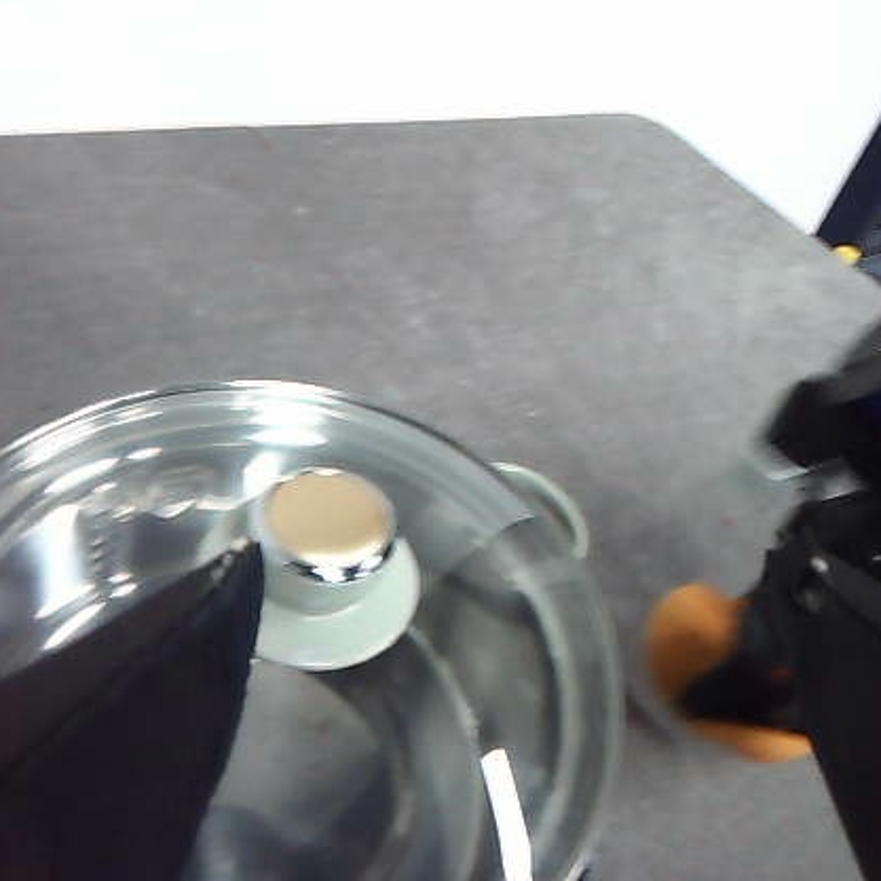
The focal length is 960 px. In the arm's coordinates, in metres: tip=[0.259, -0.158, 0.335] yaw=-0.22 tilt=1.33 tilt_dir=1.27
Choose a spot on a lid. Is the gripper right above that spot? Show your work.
Lid: at (427, 734)
Spot straight below the gripper: below the picture
Gap right in the picture ≈ 0.045 m
Gap up in the picture ≈ 0.166 m
Picture right, in the arm's axes = (cos(yaw), sin(yaw)) = (cos(-0.22), sin(-0.22)) = (0.976, -0.218)
Picture up, in the arm's axes = (-sin(yaw), cos(yaw)) = (0.218, 0.976)
Move = gap right × picture right + gap up × picture up = 0.045 × (0.976, -0.218) + 0.166 × (0.218, 0.976) = (0.080, 0.152) m
Goal = tip + move = (0.259, -0.158) + (0.080, 0.152) = (0.339, -0.006) m
Distance to move = √(0.080² + 0.152²) = 0.172 m
Lined up (within 0.02 m)? 0.172 ≥ 0.02, so no
